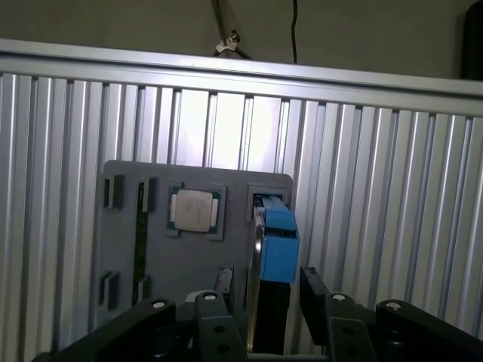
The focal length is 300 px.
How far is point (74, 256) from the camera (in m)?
0.33
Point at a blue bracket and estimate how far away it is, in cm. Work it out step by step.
Location: (282, 240)
Edge pixels: (264, 239), (299, 240)
Size in pixels = sqrt((299 - 264)^2 + (240 - 239)^2) = 35 px
Physical size ≈ 2.0 cm
Distance = focal length * physical size / size in pixels = 300 * 2.0 / 35 = 17.1 cm
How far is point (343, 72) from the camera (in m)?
0.31
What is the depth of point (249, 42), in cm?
104.4
